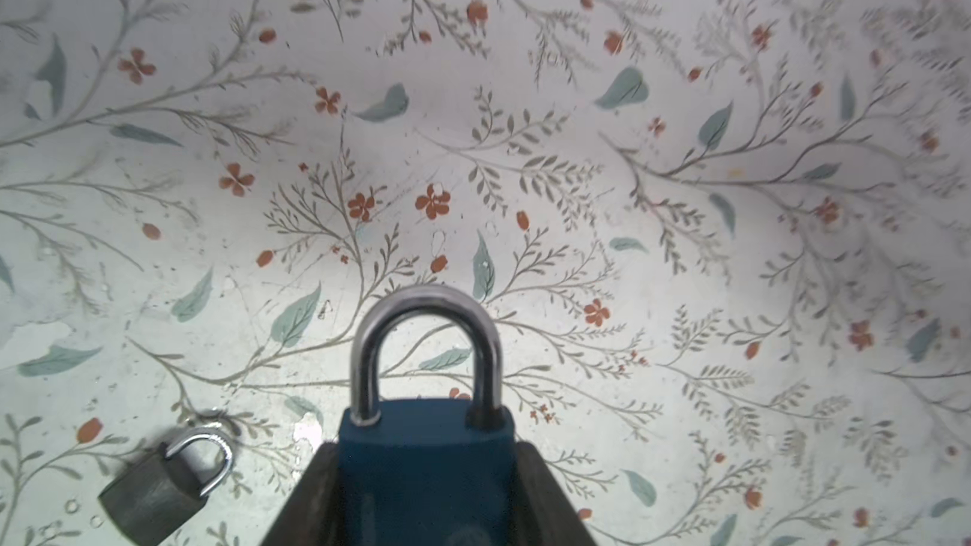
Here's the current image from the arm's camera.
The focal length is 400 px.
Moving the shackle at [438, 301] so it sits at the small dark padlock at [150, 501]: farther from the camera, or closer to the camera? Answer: Farther
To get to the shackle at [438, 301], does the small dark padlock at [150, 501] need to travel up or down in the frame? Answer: Up
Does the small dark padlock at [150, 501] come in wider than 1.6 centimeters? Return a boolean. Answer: True
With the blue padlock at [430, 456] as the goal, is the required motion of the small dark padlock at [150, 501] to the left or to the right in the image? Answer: Right
